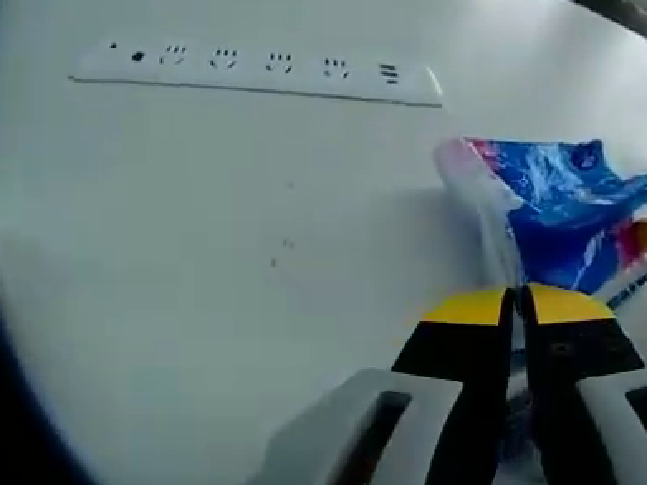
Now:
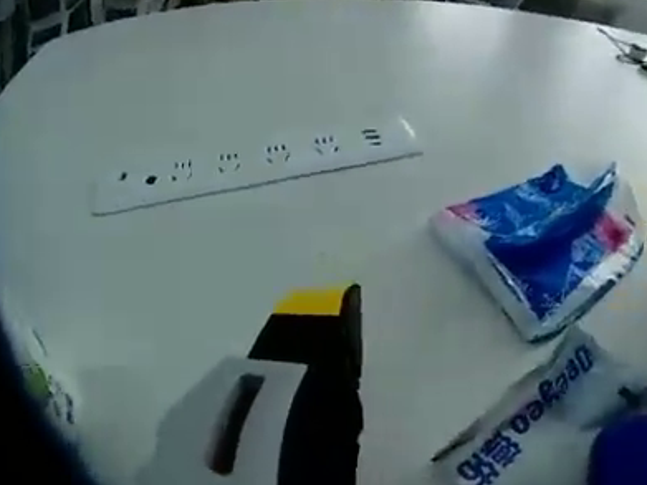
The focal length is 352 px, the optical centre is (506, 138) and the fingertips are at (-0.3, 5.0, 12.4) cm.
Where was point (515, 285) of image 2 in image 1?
[515, 272]
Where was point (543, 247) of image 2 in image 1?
[557, 237]
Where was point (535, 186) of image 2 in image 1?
[566, 153]
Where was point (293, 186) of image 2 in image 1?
[289, 101]
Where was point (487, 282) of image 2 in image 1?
[489, 261]
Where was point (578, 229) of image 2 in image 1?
[601, 224]
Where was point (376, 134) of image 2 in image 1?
[394, 72]
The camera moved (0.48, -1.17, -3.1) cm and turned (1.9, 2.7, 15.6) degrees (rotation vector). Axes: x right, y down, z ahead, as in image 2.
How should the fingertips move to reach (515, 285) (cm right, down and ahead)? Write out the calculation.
In image 1: (515, 272)
Lens distortion: too large to triangulate
Depth ≈ 16.3 cm
Right of the camera ≈ 0.5 cm
Down from the camera ≈ 7.2 cm
Offset = (right, down, depth) - fingertips = (0.5, 7.2, 16.3) - (-0.3, 5.0, 12.4) = (0.8, 2.2, 3.9) cm
Is that point where the fingertips would close? no
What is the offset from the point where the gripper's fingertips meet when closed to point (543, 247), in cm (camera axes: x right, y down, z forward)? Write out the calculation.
In image 1: (557, 237)
Lens distortion: too large to triangulate
Depth ≈ 20.2 cm
Right of the camera ≈ 2.2 cm
Down from the camera ≈ 6.5 cm
Offset = (right, down, depth) - fingertips = (2.2, 6.5, 20.2) - (-0.3, 5.0, 12.4) = (2.5, 1.5, 7.8) cm
Is that point where the fingertips would close? no
